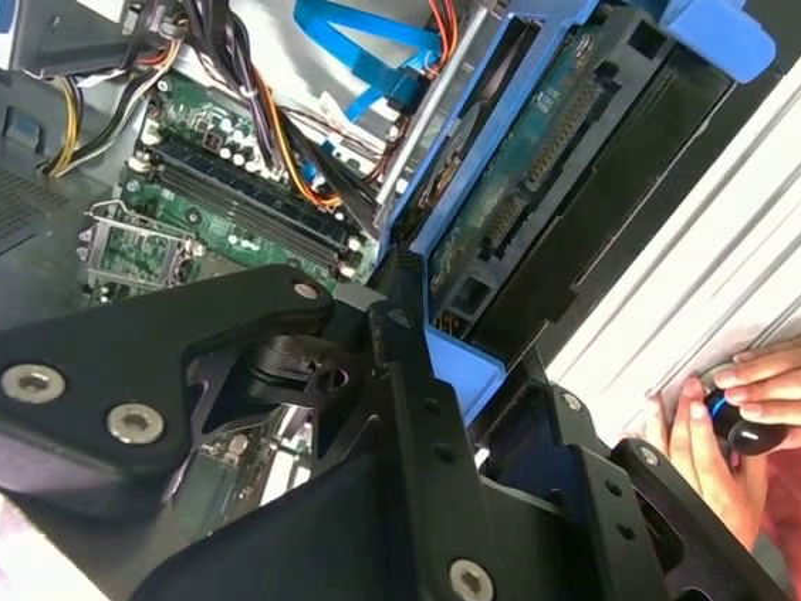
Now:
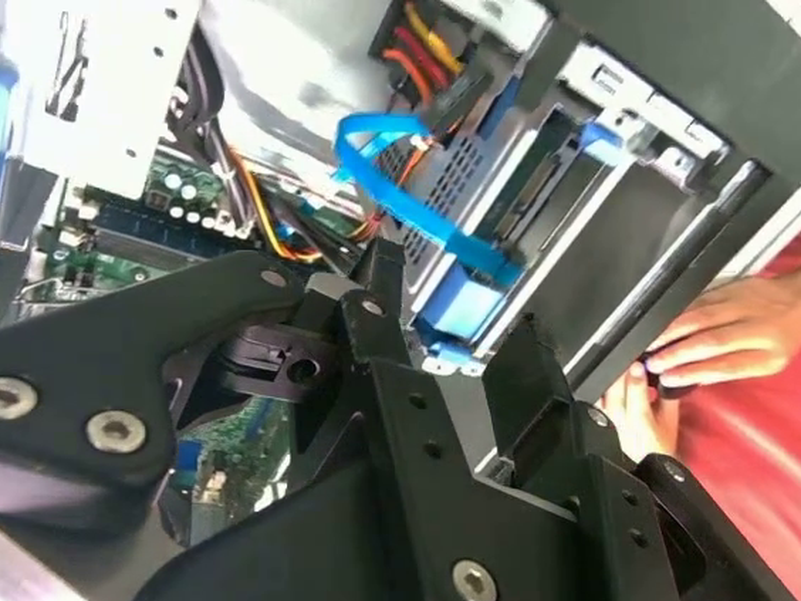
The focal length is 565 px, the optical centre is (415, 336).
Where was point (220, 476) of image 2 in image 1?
[242, 440]
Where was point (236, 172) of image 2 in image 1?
[258, 93]
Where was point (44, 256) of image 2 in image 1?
[123, 190]
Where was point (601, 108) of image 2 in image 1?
out of view
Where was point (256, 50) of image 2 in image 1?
hidden
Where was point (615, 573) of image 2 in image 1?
on the gripper
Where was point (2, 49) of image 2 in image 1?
out of view
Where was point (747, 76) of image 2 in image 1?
out of view
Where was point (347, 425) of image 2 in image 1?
on the gripper
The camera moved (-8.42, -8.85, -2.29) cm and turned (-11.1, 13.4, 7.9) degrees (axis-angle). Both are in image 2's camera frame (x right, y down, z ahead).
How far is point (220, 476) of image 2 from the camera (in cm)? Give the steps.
Match in image 1: (242, 440)
Lens distortion: small
With the camera's turn undone = (242, 440) rotated by (11.1, -13.4, -7.9) degrees = (100, 368)
Disparity in x = 100 - 220 = -120 px
Pixels from centre = 100 - 415 = -315 px
Depth = (focal length * move right - pixels from centre * move ahead) / disparity = (565 * (-8.42) - (-315) * (-2.29)) / (-120) = (-4757.3 - 721.35) / (-120) = -5478.65 / (-120) = 45.7 cm
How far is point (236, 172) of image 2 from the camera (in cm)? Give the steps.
Match in image 1: (258, 93)
Lens distortion: small
With the camera's turn undone = (258, 93) rotated by (11.1, -13.4, -7.9) degrees = (23, -49)
Disparity in y = -49 - 172 = -221 px
Pixels from centre = -49 - 336 = -385 px
Depth = (focal length * move down - pixels from centre * move ahead) / disparity = (565 * (-8.85) - (-385) * (-2.29)) / (-221) = (-5000.25 - 881.65) / (-221) = -5881.9 / (-221) = 26.6 cm
